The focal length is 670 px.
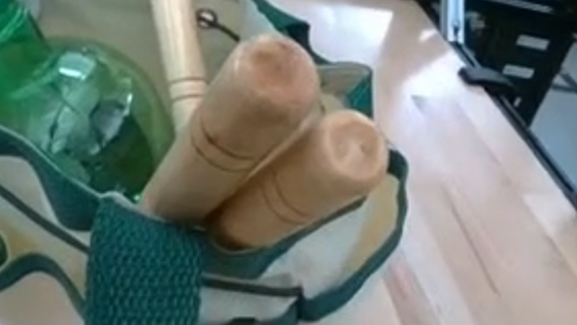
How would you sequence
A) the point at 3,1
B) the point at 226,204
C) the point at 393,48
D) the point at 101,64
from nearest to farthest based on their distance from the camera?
the point at 226,204
the point at 3,1
the point at 101,64
the point at 393,48

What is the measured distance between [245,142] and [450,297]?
10.93 inches

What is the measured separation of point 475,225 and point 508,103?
21.8 centimetres

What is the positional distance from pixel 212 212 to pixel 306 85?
0.164 feet

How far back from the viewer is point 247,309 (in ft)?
0.595

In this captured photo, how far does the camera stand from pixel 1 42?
0.233 meters

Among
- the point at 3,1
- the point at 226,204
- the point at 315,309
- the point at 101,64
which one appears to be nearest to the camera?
the point at 226,204

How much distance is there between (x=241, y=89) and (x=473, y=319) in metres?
0.284

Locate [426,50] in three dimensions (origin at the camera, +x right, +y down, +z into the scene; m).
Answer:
(0.141, -0.113, 0.674)

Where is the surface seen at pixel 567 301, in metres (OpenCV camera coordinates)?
(0.171, 0.084, 0.384)

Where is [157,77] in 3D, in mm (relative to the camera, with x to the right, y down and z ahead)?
(-51, -33, 278)

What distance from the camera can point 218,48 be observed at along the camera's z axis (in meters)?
0.303

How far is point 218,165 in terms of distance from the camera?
127mm

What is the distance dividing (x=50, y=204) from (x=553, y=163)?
0.447 metres

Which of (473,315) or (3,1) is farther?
(473,315)

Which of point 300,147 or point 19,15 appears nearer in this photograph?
point 300,147

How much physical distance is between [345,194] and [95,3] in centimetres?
20.3

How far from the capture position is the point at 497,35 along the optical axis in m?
0.846

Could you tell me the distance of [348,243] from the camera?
7.58 inches

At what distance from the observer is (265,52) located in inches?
4.28

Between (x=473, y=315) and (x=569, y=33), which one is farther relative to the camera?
(x=569, y=33)

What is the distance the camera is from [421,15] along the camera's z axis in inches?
29.71

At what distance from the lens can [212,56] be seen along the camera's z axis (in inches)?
11.96
